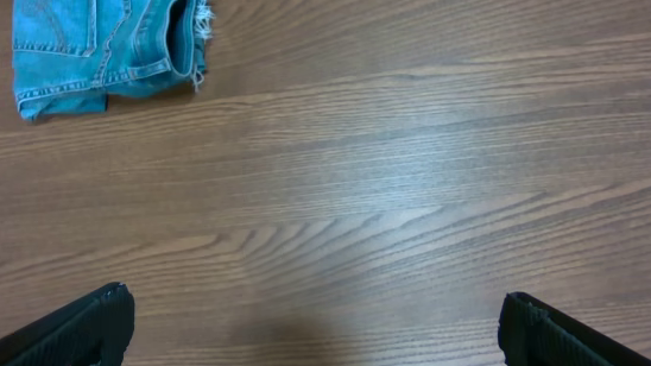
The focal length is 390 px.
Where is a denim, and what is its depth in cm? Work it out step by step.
Location: (113, 14)
Edge pixels: (13, 37), (208, 37)
Size in pixels = 208 - 13 = 195 px
Physical size ≈ 23.3 cm
Distance = focal length * physical size / size in pixels = 390 * 23.3 / 195 = 46.6 cm
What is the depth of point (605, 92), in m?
0.425
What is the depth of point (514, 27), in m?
0.449
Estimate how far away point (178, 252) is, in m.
0.439
